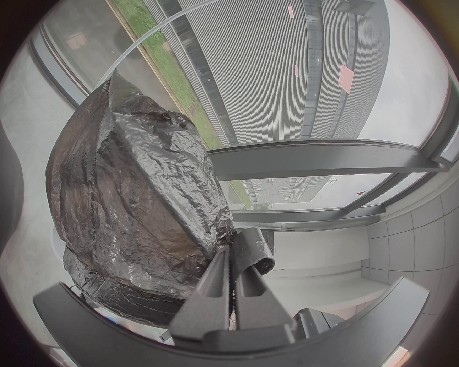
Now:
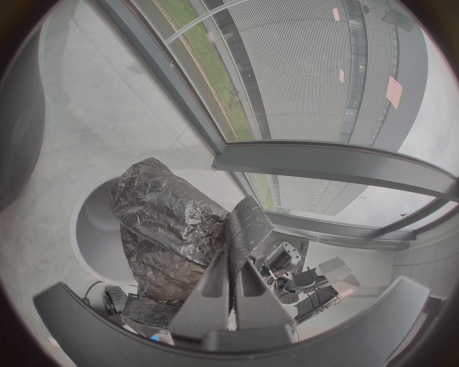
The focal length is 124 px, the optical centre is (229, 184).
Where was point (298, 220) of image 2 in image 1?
[259, 214]
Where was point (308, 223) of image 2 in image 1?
[269, 215]
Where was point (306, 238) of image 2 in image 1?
[271, 229]
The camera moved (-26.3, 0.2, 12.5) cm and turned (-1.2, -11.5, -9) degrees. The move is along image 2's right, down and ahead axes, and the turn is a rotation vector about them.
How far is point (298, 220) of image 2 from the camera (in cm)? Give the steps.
In image 1: (259, 214)
Lens distortion: too large to triangulate
Depth by eye ≈ 165.2 cm
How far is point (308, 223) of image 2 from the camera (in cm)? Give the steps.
In image 1: (269, 215)
Lens distortion: too large to triangulate
Depth by eye ≈ 157.6 cm
